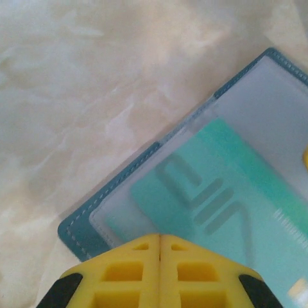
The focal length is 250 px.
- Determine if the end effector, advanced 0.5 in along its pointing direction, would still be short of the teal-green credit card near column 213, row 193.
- Yes.
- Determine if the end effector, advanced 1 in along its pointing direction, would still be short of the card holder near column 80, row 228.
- No.
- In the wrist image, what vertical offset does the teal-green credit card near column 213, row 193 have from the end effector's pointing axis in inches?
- 0.3 in up.
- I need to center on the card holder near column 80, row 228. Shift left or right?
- Left.
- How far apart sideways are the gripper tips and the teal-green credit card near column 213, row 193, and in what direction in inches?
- 0.9 in to the right.
